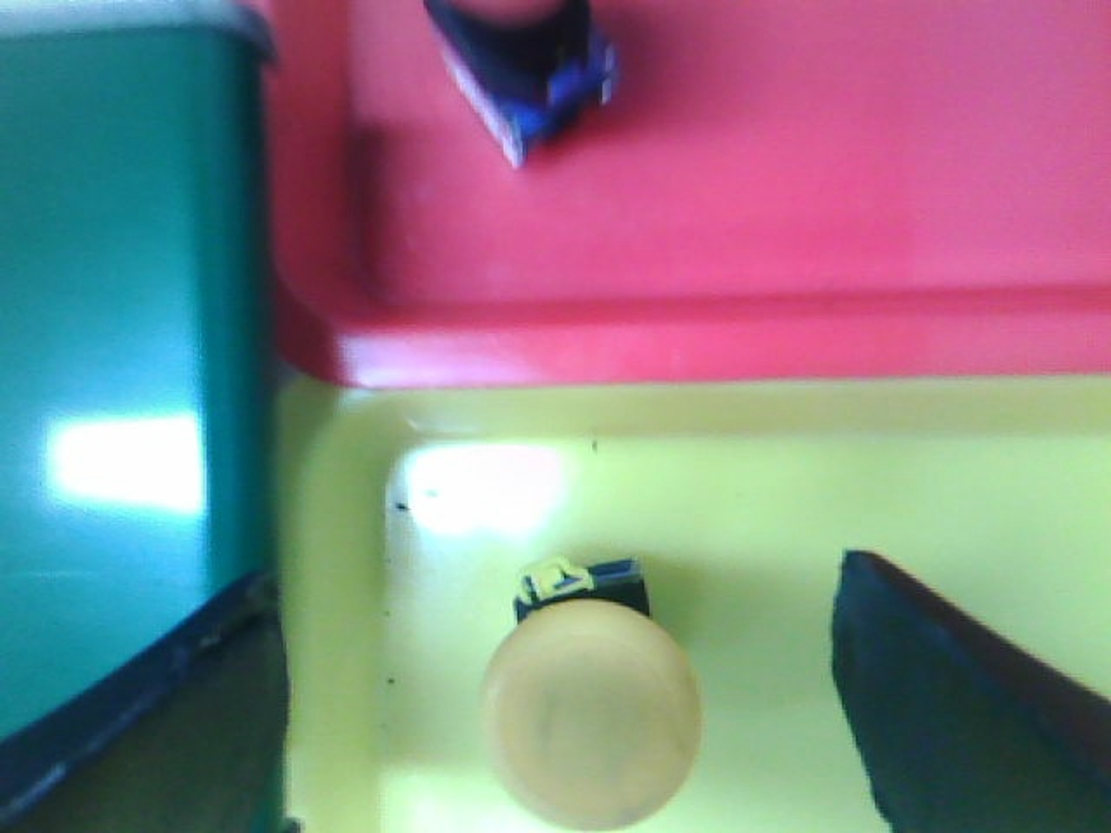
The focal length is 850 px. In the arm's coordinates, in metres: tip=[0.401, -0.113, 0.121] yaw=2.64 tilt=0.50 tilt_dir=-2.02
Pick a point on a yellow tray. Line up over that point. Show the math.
Yellow tray: pixel (738, 486)
Where the gripper would land: (575, 610)
Error right in the picture ≈ 0.039 m
Error up in the picture ≈ 0.022 m
Picture right, in the arm's axes = (cos(yaw), sin(yaw)) = (cos(2.64), sin(2.64)) = (-0.877, 0.481)
Picture up, in the arm's axes = (-sin(yaw), cos(yaw)) = (-0.481, -0.877)
Move = error right × picture right + error up × picture up = 0.039 × (-0.877, 0.481) + 0.022 × (-0.481, -0.877) = (-0.045, -0.001) m
Goal = tip + move = (0.401, -0.113) + (-0.045, -0.001) = (0.356, -0.114) m
Length of the move = √((-0.045)² + (-0.001)²) = 0.045 m
Lined up before moving (within 0.02 m)? 0.045 ≥ 0.02, so no
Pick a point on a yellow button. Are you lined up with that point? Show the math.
Yellow button: pixel (592, 712)
Where the gripper would land: (575, 610)
Error right in the picture ≈ 0.002 m
Error up in the picture ≈ -0.016 m
Picture right, in the arm's axes = (cos(yaw), sin(yaw)) = (cos(2.64), sin(2.64)) = (-0.877, 0.481)
Picture up, in the arm's axes = (-sin(yaw), cos(yaw)) = (-0.481, -0.877)
Move = error right × picture right + error up × picture up = 0.002 × (-0.877, 0.481) + (-0.016) × (-0.481, -0.877) = (0.006, 0.015) m
Goal = tip + move = (0.401, -0.113) + (0.006, 0.015) = (0.407, -0.098) m
Length of the move = √(0.006² + 0.015²) = 0.016 m
Lined up (within 0.02 m)? 0.016 < 0.02, so yes
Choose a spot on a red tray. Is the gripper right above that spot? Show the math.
Red tray: pixel (835, 186)
Where the gripper would land: (575, 610)
Error right in the picture ≈ 0.066 m
Error up in the picture ≈ 0.096 m
Picture right, in the arm's axes = (cos(yaw), sin(yaw)) = (cos(2.64), sin(2.64)) = (-0.877, 0.481)
Picture up, in the arm's axes = (-sin(yaw), cos(yaw)) = (-0.481, -0.877)
Move = error right × picture right + error up × picture up = 0.066 × (-0.877, 0.481) + 0.096 × (-0.481, -0.877) = (-0.104, -0.052) m
Goal = tip + move = (0.401, -0.113) + (-0.104, -0.052) = (0.297, -0.165) m
Length of the move = √((-0.104)² + (-0.052)²) = 0.116 m
Lined up (within 0.02 m)? 0.116 ≥ 0.02, so no
